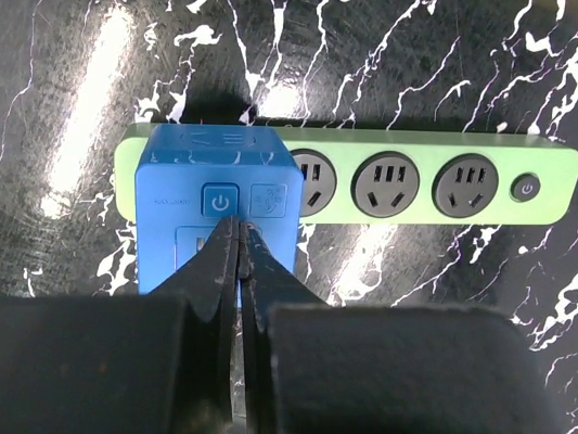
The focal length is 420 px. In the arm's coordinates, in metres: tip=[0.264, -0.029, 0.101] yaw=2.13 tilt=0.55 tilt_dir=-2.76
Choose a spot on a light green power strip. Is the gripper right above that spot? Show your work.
Light green power strip: at (551, 162)
Spot straight below the gripper: (224, 159)
Error right in the image ~ 0.175 m
Error up in the image ~ 0.004 m
Image right, in the arm's axes = (cos(yaw), sin(yaw)) = (cos(2.13), sin(2.13)) = (-0.531, 0.848)
Image up, in the arm's axes = (-sin(yaw), cos(yaw)) = (-0.848, -0.531)
Move = error right * image right + error up * image up = 0.175 * (-0.531, 0.848) + 0.004 * (-0.848, -0.531) = (-0.096, 0.146) m
Target = tip + move = (0.264, -0.029) + (-0.096, 0.146) = (0.168, 0.117) m
Length of the move = sqrt((-0.096)**2 + 0.146**2) = 0.175 m
Lined up (within 0.02 m)? 0.175 >= 0.02, so no
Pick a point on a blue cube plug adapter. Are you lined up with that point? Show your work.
Blue cube plug adapter: at (202, 174)
Spot straight below the gripper: (224, 159)
Error right in the image ~ -0.012 m
Error up in the image ~ 0.020 m, ignoring height (the point only appears below the landing spot because of the viewpoint)
Image right, in the arm's axes = (cos(yaw), sin(yaw)) = (cos(2.13), sin(2.13)) = (-0.531, 0.848)
Image up, in the arm's axes = (-sin(yaw), cos(yaw)) = (-0.848, -0.531)
Move = error right * image right + error up * image up = -0.012 * (-0.531, 0.848) + 0.020 * (-0.848, -0.531) = (-0.011, -0.021) m
Target = tip + move = (0.264, -0.029) + (-0.011, -0.021) = (0.253, -0.050) m
Length of the move = sqrt((-0.011)**2 + (-0.021)**2) = 0.024 m
Lined up (within 0.02 m)? 0.024 >= 0.02, so no
